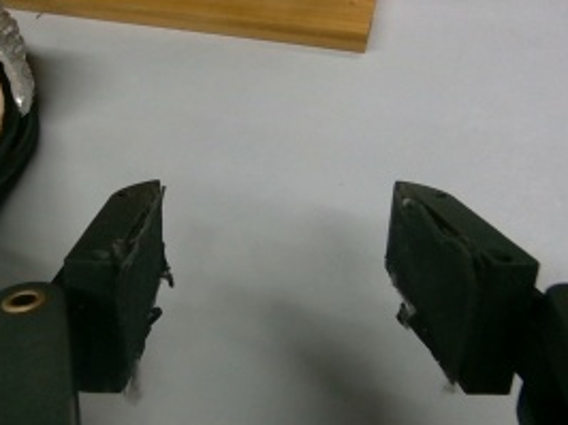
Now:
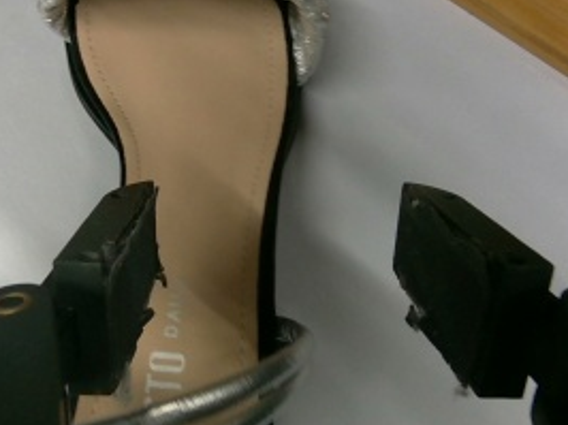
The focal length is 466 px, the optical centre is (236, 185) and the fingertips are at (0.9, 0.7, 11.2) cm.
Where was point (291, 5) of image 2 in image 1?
out of view
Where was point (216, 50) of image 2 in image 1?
out of view
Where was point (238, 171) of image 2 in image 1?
out of view
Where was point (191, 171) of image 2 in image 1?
out of view
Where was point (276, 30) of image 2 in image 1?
out of view
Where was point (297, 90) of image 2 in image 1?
[18, 117]
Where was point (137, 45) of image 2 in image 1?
out of view
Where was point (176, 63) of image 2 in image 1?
out of view
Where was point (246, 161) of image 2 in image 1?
out of view
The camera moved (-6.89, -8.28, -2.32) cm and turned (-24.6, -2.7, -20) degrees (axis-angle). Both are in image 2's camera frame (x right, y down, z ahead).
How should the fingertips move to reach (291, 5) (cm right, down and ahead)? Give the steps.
Same point in image 1: out of view, so can't triangulate
Depth by eye ~ 16.2 cm
Right of the camera = (x - centre x) * depth / focal length = (291 - 236) * 16.2 / 466 = 1.9 cm
Down from the camera = (y - centre y) * depth / focal length = (5 - 185) * 16.2 / 466 = -6.3 cm
Offset = (right, down, depth) - fingertips = (1.9, -6.3, 16.2) - (0.9, 0.7, 11.2) = (1.0, -7.0, 5.0) cm
If I closed now, would that point be between the fingertips? no
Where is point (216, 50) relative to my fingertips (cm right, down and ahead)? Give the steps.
Same point in image 1: out of view, so can't triangulate
Depth by eye ~ 16.5 cm
Right of the camera = (x - centre x) * depth / focal length = (216 - 236) * 16.5 / 466 = -0.7 cm
Down from the camera = (y - centre y) * depth / focal length = (50 - 185) * 16.5 / 466 = -4.8 cm
Offset = (right, down, depth) - fingertips = (-0.7, -4.8, 16.5) - (0.9, 0.7, 11.2) = (-1.6, -5.5, 5.3) cm
If I closed now, would that point be between the fingertips? no
